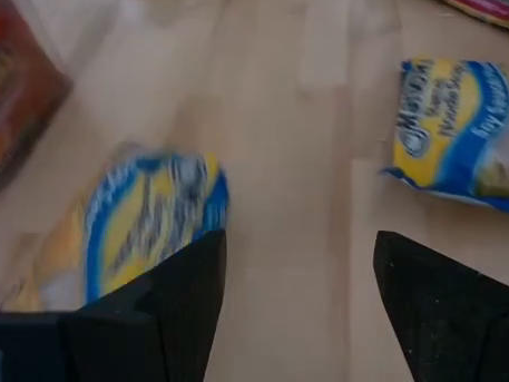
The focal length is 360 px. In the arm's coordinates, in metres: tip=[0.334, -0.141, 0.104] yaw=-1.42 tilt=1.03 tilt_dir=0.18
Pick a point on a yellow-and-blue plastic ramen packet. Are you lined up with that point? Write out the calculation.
Yellow-and-blue plastic ramen packet: at (486, 143)
Where the gripper would land if it went straight down: (299, 349)
Gap right in the picture ≈ 0.117 m
Gap up in the picture ≈ 0.103 m
Picture right, in the arm's axes = (cos(yaw), sin(yaw)) = (cos(-1.42), sin(-1.42)) = (0.150, -0.989)
Picture up, in the arm's axes = (-sin(yaw), cos(yaw)) = (0.989, 0.150)
Move = gap right × picture right + gap up × picture up = 0.117 × (0.150, -0.989) + 0.103 × (0.989, 0.150) = (0.119, -0.100) m
New position = tip + move = (0.334, -0.141) + (0.119, -0.100) = (0.453, -0.241) m
Distance to move = √(0.119² + (-0.100)²) = 0.155 m
Lined up (within 0.02 m)? 0.155 ≥ 0.02, so no
